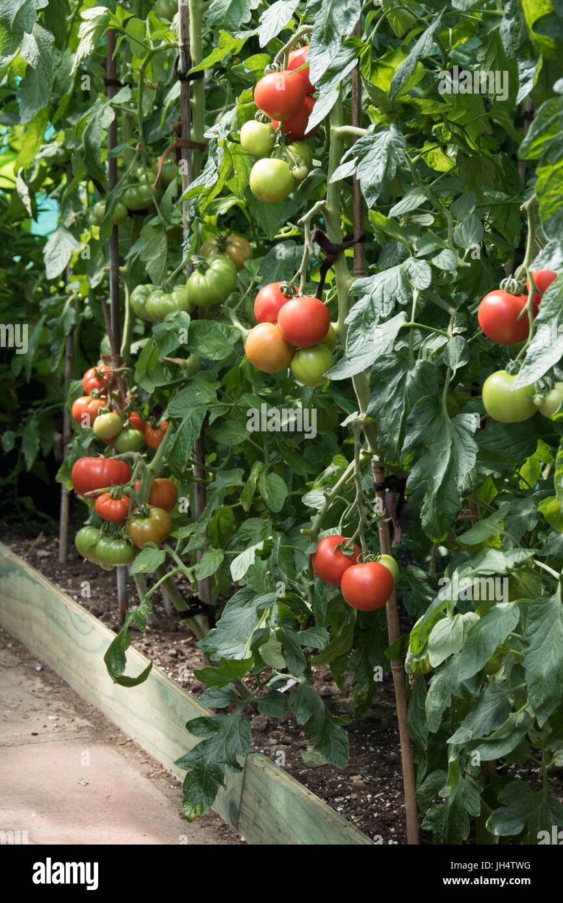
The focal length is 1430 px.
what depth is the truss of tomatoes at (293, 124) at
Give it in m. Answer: 1.849
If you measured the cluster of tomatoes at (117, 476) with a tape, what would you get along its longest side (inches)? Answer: 13.2
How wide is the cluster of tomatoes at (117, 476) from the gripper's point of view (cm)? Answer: 16.0
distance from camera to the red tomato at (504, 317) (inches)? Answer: 61.7
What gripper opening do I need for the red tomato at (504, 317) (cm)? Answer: 6.5
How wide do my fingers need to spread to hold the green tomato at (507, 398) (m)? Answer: 0.064
